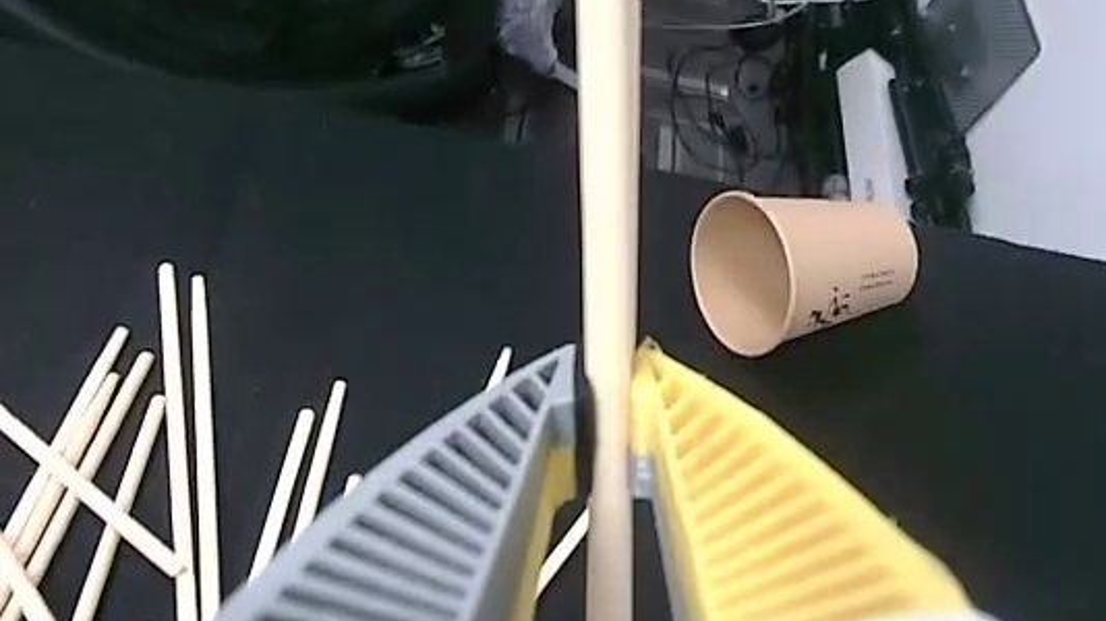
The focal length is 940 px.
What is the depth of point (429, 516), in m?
0.093
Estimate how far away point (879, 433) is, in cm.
43.2
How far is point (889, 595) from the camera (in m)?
0.085
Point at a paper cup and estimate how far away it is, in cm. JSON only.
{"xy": [798, 270], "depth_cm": 38.8}
